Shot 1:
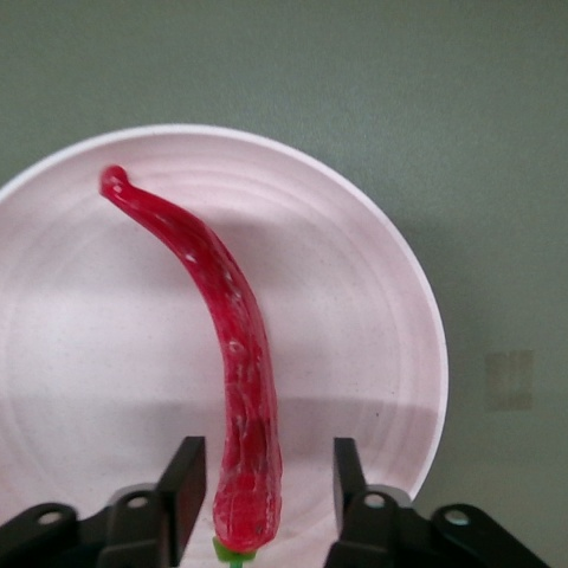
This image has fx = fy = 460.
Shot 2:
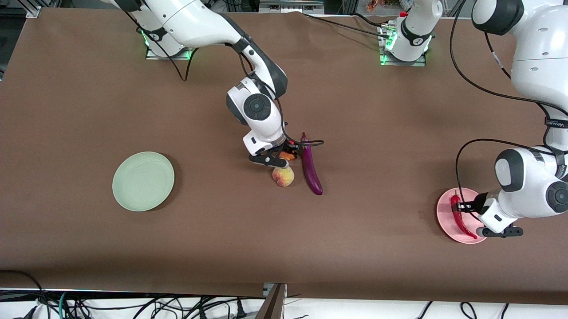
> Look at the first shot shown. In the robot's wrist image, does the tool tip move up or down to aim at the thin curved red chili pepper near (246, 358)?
up
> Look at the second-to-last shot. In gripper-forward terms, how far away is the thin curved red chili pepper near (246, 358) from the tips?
around 0.8 centimetres
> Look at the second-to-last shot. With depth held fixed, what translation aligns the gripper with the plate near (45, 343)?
left 9.2 centimetres, up 3.8 centimetres
